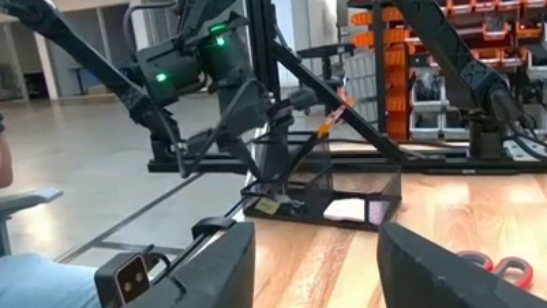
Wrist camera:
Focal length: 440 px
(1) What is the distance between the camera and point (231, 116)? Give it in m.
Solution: approx. 0.525 m
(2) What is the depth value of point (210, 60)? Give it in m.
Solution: approx. 0.550 m
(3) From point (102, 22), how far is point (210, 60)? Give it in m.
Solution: approx. 4.966 m
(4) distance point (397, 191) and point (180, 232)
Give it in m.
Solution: approx. 2.167 m
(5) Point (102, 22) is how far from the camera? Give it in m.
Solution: approx. 4.961 m
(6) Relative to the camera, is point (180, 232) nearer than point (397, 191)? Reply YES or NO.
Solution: NO
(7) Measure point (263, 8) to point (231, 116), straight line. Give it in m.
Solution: approx. 0.289 m
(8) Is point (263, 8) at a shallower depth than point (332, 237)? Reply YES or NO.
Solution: NO
